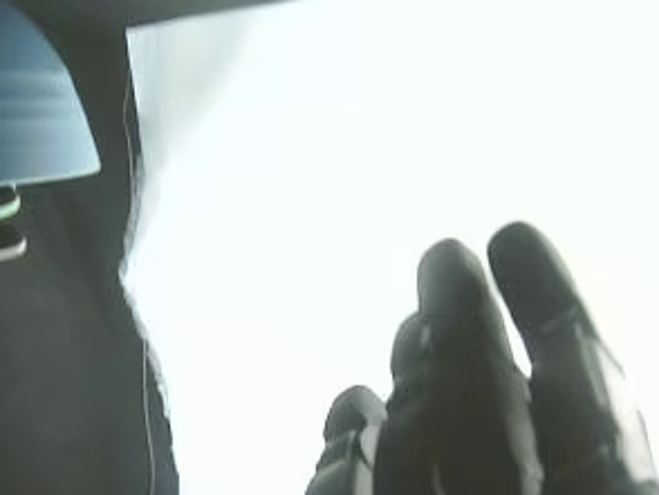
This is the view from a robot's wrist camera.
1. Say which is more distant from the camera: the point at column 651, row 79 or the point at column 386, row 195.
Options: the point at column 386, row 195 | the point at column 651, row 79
the point at column 386, row 195
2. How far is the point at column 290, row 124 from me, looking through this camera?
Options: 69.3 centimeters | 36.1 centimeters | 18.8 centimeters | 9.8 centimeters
36.1 centimeters
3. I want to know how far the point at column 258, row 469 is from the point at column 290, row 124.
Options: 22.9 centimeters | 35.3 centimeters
22.9 centimeters
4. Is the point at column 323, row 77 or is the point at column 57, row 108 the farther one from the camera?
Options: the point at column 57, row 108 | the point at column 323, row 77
the point at column 323, row 77
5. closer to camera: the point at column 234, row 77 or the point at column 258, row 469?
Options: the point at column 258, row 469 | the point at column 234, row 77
the point at column 234, row 77
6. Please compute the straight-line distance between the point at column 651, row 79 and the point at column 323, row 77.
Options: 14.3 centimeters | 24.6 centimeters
14.3 centimeters
